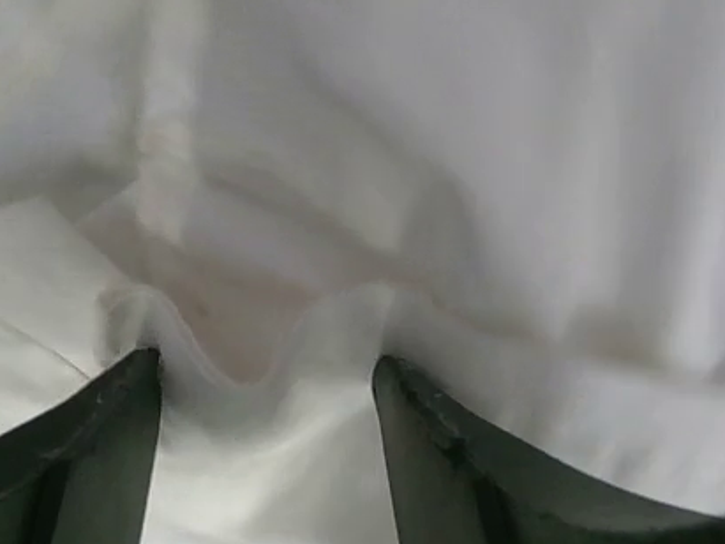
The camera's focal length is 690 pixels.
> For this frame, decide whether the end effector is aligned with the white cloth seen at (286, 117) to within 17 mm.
No
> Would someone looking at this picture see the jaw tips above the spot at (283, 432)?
Yes
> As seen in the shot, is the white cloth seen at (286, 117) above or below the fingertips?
Above
